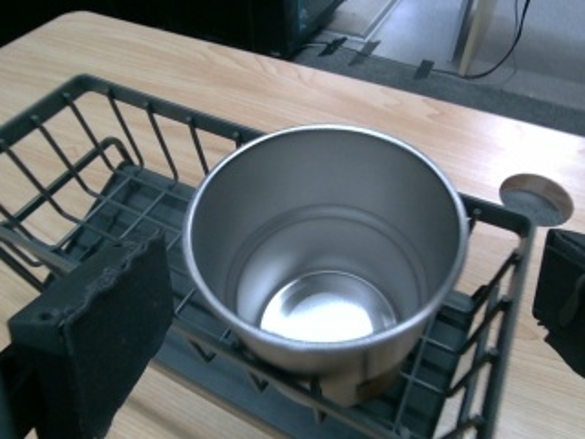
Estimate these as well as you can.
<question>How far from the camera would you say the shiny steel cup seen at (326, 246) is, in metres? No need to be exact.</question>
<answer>0.17 m.</answer>
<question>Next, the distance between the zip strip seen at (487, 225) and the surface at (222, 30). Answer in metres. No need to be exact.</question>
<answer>Not visible.</answer>
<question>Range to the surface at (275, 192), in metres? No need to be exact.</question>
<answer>0.15 m.</answer>
